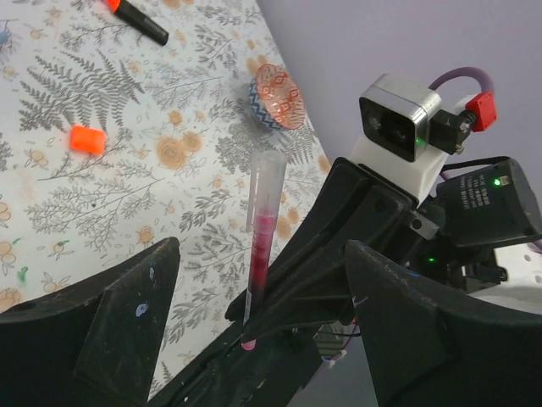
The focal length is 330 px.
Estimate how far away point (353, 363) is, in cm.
59.6
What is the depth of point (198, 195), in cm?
44.9
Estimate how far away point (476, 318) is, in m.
0.06
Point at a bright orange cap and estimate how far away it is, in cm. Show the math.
Location: (89, 140)
Edge pixels: (85, 151), (90, 129)
Span in pixels = √((90 - 85)² + (151 - 129)²) = 23 px
Real span ≈ 2.5 cm
Depth = focal length × real span / span in pixels = 330 × 2.5 / 23 = 35.9 cm
